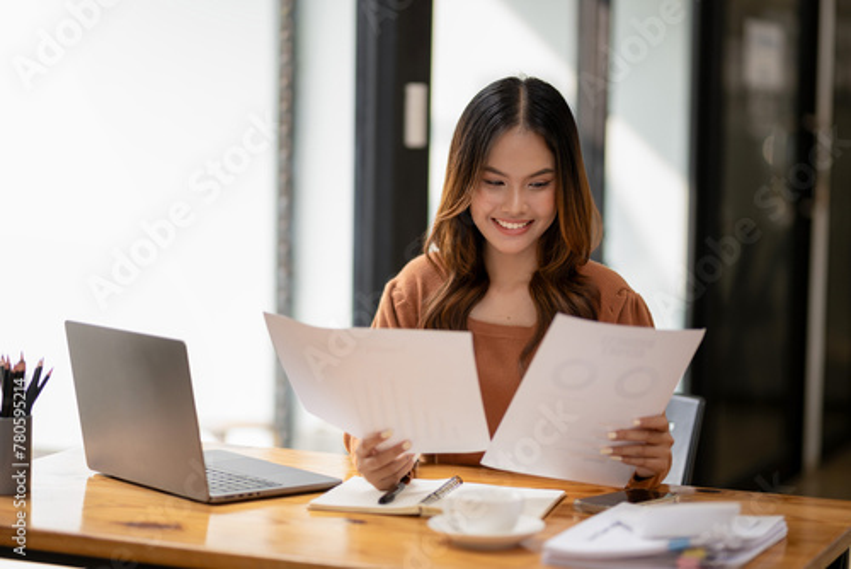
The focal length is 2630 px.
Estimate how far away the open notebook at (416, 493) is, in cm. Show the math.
Opposite edges: (322, 495), (561, 500)
True size parallel to the image plane ≈ 32.2 cm
Size in the image = √((561 - 322)² + (500 - 495)²) = 239 px
Depth = focal length · true size / size in the image = 2630 · 32.2 / 239 = 354.3 cm
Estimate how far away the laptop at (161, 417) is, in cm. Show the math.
Opposite edges: (76, 405), (341, 481)
True size parallel to the image plane ≈ 37.6 cm
Size in the image = √((341 - 76)² + (481 - 405)²) = 276 px
Depth = focal length · true size / size in the image = 2630 · 37.6 / 276 = 358.3 cm
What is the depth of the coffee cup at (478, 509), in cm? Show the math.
Opposite edges: (442, 507), (522, 512)
True size parallel to the image plane ≈ 10.1 cm
Size in the image = √((522 - 442)² + (512 - 507)²) = 80 px
Depth = focal length · true size / size in the image = 2630 · 10.1 / 80 = 332.0 cm
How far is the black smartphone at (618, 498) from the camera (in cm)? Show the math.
Opposite edges: (576, 509), (676, 494)
True size parallel to the image plane ≈ 13.7 cm
Size in the image = √((676 - 576)² + (509 - 494)²) = 101 px
Depth = focal length · true size / size in the image = 2630 · 13.7 / 101 = 356.7 cm
